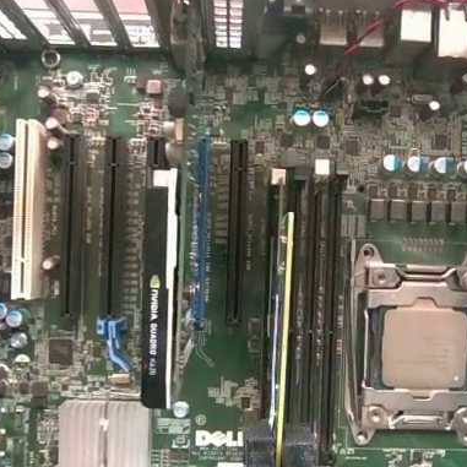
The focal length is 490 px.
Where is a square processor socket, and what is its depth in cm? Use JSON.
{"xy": [424, 352], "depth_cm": 24.3}
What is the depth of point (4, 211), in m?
0.240
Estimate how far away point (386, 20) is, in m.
0.229
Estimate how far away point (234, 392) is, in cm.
24.8
